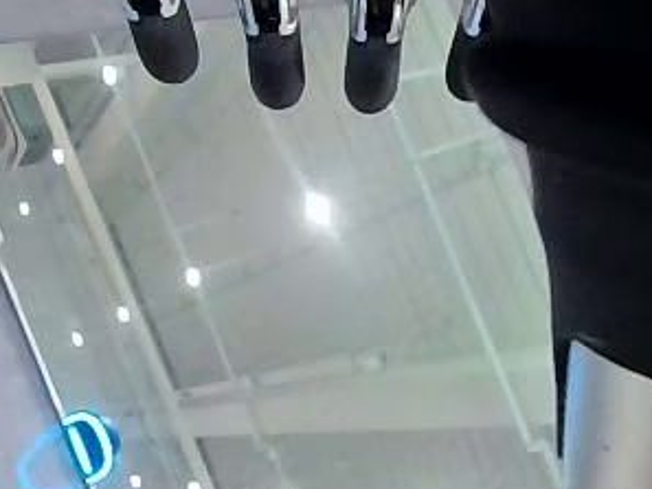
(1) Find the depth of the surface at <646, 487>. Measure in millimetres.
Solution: approx. 70 millimetres
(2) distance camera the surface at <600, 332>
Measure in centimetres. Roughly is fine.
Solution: approx. 7 centimetres
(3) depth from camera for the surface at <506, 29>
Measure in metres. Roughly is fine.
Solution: approx. 0.06 metres
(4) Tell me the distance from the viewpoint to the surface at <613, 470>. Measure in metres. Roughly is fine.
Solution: approx. 0.07 metres
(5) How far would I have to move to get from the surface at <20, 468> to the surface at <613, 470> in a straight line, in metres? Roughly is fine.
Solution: approx. 0.46 metres
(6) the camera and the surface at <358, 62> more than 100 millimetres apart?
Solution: yes
